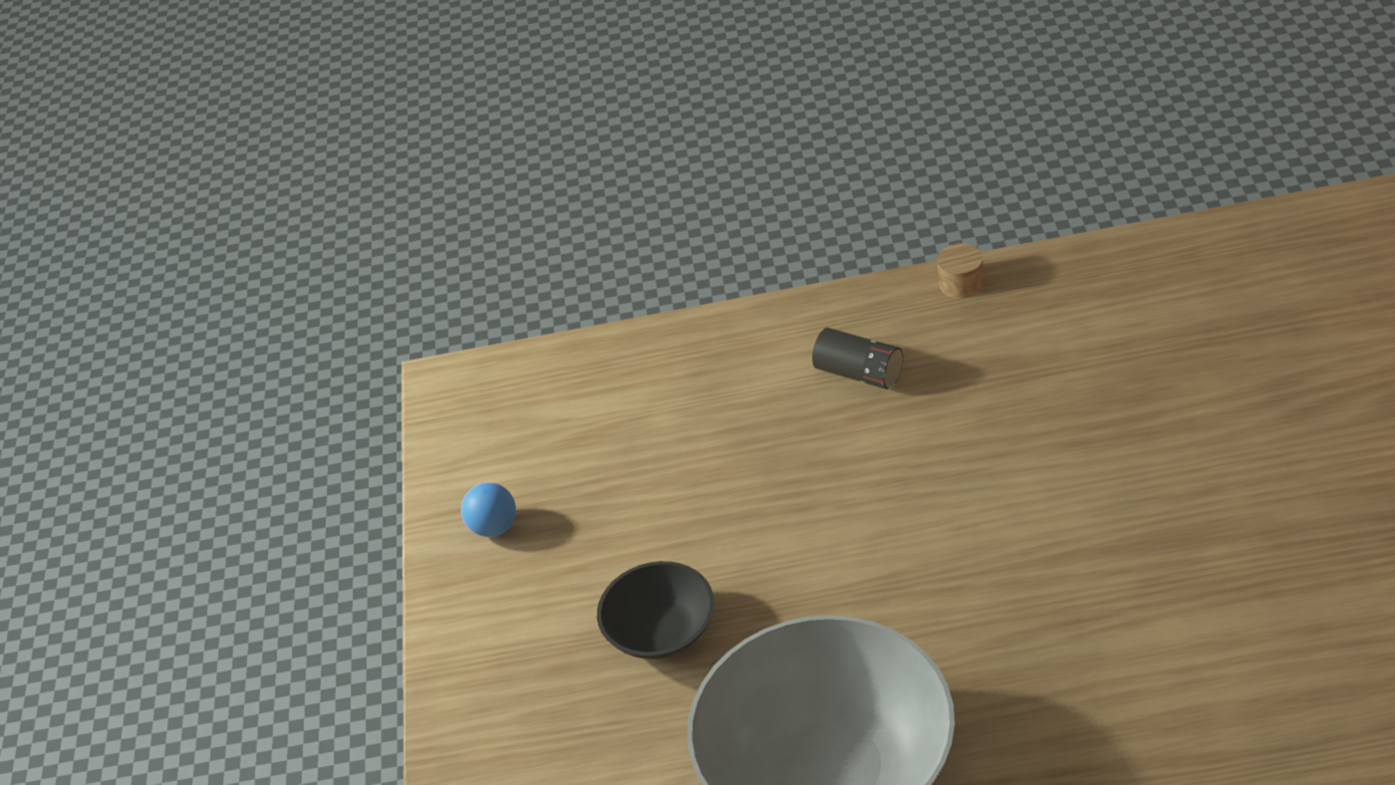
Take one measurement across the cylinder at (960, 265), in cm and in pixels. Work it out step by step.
Real size: about 4.2 cm
Endpoints: (958, 244), (963, 297)
Apparent size = sqrt((963 - 958)^2 + (297 - 244)^2) = 53 px
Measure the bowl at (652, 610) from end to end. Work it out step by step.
Real size: about 7.9 cm
Endpoints: (597, 610), (712, 610)
Apparent size = 712 - 597 = 115 px
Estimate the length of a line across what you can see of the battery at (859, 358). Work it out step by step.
Real size: about 6.8 cm
Endpoints: (814, 345), (900, 370)
Apparent size = sqrt((900 - 814)^2 + (370 - 345)^2) = 90 px
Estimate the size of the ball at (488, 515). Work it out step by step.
Real size: about 3.9 cm
Endpoints: (488, 482), (488, 536)
Apparent size = 536 - 482 = 54 px
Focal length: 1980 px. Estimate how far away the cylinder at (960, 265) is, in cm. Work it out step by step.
Distance = focal length * real size / apparent size = 1980 * 4.2 / 53 = 156.9 cm
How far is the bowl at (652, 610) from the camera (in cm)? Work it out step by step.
Distance = focal length * real size / apparent size = 1980 * 7.9 / 115 = 136.0 cm
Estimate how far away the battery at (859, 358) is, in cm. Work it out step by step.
Distance = focal length * real size / apparent size = 1980 * 6.8 / 90 = 149.6 cm
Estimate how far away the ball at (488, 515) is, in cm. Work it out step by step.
Distance = focal length * real size / apparent size = 1980 * 3.9 / 54 = 143.0 cm
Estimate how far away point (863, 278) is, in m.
1.587
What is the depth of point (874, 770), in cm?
125.8
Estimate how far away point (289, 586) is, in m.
2.584
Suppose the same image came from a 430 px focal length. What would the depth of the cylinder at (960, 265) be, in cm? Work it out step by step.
Distance = focal length * real size / apparent size = 430 * 4.2 / 53 = 34.1 cm
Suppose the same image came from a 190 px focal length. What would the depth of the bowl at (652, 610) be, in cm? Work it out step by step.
Distance = focal length * real size / apparent size = 190 * 7.9 / 115 = 13.1 cm
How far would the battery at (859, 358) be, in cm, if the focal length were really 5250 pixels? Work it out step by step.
Distance = focal length * real size / apparent size = 5250 * 6.8 / 90 = 396.7 cm
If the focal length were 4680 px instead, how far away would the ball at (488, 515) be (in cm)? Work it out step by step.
Distance = focal length * real size / apparent size = 4680 * 3.9 / 54 = 338.0 cm
